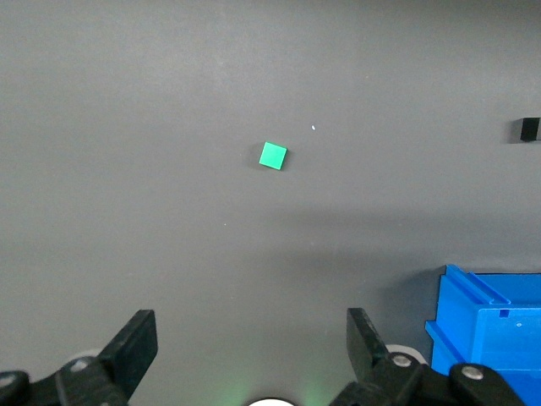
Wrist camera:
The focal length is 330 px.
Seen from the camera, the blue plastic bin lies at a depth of 18 inches.
